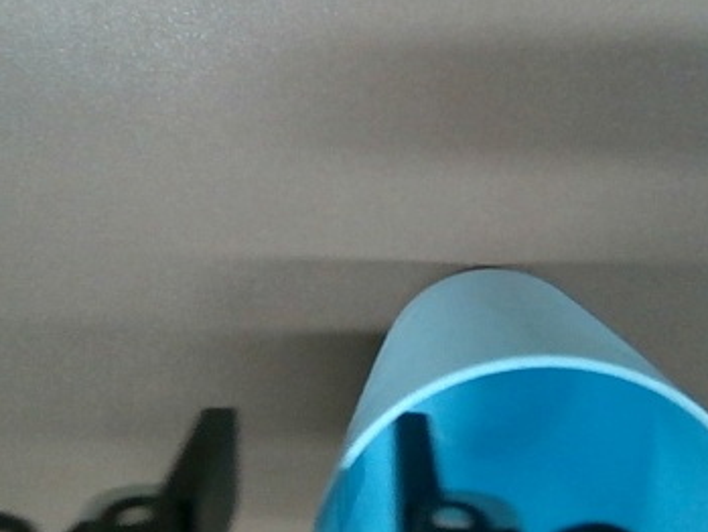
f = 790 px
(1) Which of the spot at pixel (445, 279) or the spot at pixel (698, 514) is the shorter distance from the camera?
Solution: the spot at pixel (698, 514)
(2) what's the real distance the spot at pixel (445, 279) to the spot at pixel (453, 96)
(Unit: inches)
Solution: 1.9 inches
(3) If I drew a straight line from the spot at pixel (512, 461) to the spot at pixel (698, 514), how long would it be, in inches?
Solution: 2.7 inches
